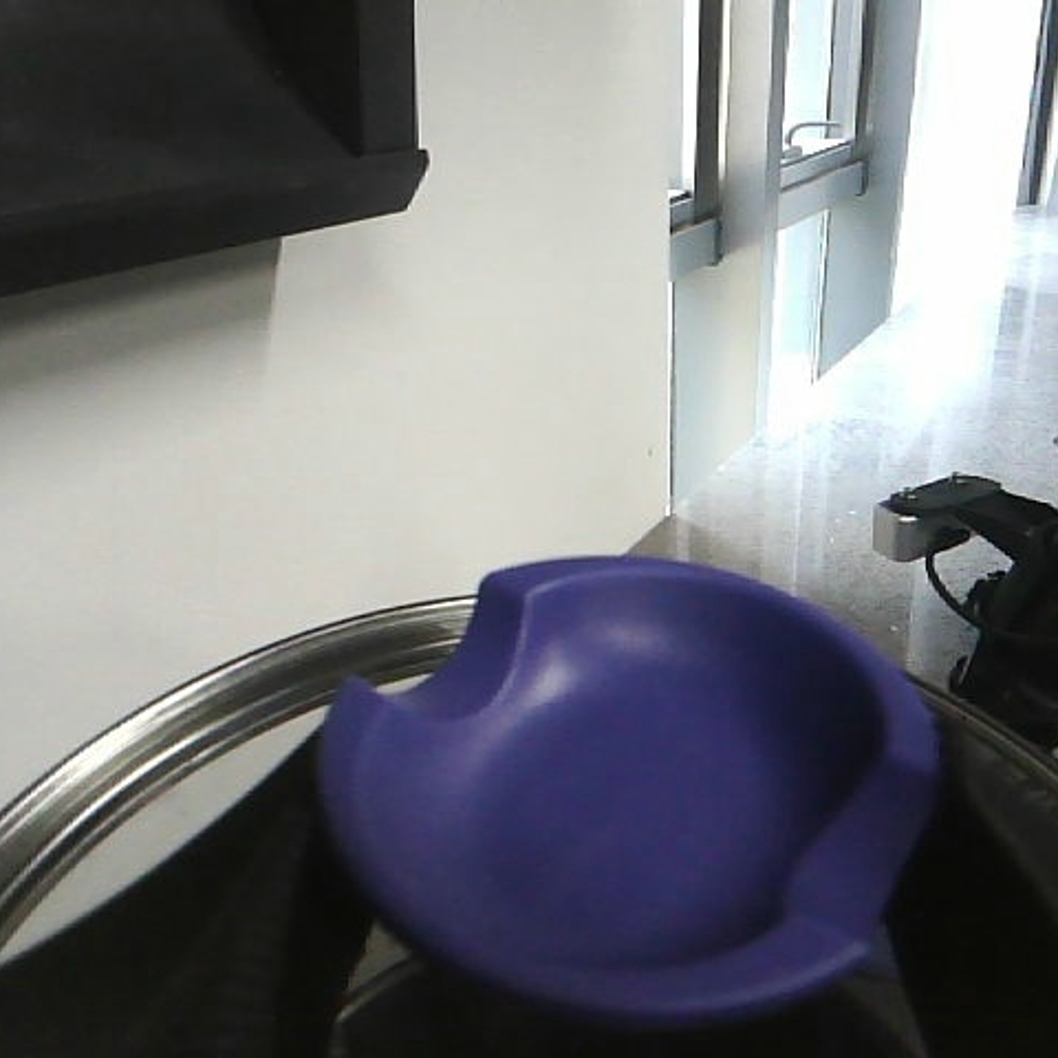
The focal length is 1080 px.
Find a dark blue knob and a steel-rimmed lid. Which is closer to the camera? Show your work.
Dark blue knob: at (629, 790), depth ≈ 10.5 cm
Steel-rimmed lid: at (144, 748), depth ≈ 16.9 cm
Comparison: 10.5 < 16.9
Closer to the camera: dark blue knob
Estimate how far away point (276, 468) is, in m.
0.47
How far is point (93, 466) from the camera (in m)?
0.39
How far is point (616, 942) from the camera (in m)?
0.09
